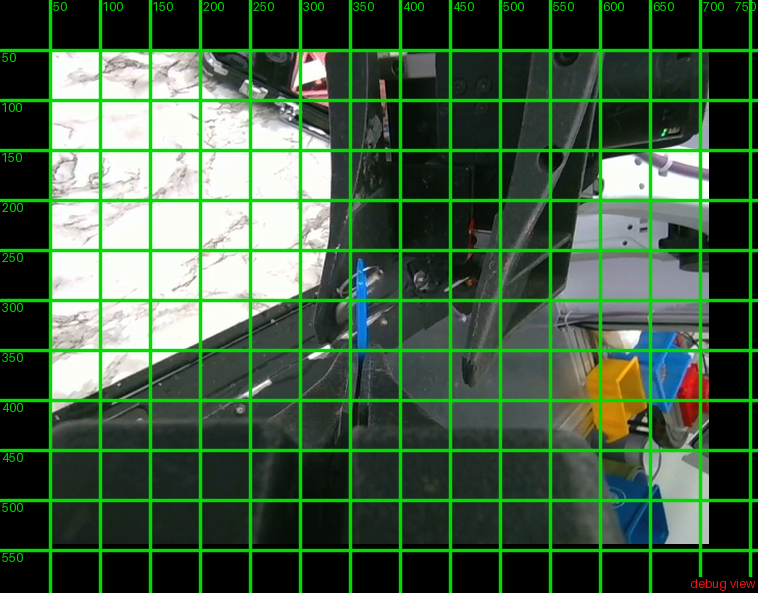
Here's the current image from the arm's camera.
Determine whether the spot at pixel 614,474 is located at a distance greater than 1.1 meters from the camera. Yes
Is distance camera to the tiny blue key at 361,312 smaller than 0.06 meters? No
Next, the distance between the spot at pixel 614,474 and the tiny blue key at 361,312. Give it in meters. I'd say 2.789 meters.
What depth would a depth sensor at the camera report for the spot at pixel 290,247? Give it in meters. 0.539 meters from the camera.
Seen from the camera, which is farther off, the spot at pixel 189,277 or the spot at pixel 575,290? The more distant is the spot at pixel 575,290.
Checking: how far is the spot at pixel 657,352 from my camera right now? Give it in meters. Approximately 0.982 meters.
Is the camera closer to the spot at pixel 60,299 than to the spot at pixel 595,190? No
